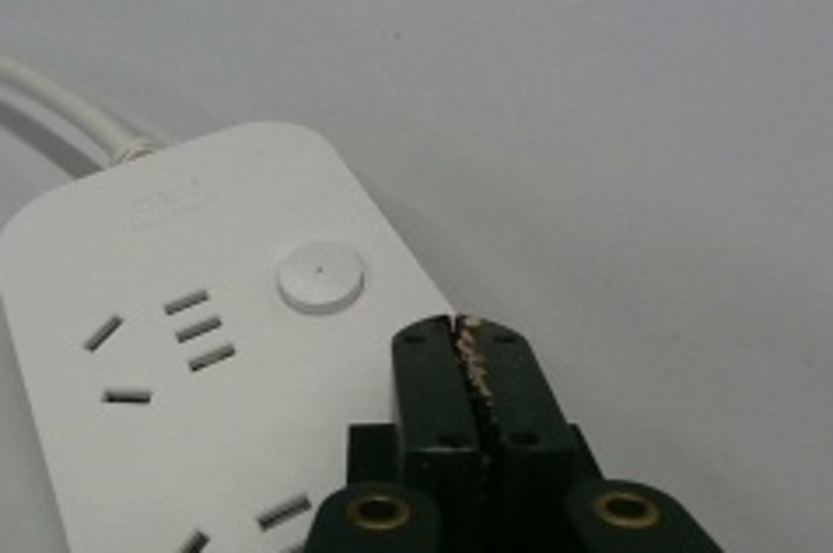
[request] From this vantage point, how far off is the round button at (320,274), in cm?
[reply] 12.9 cm
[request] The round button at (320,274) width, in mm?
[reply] 14 mm
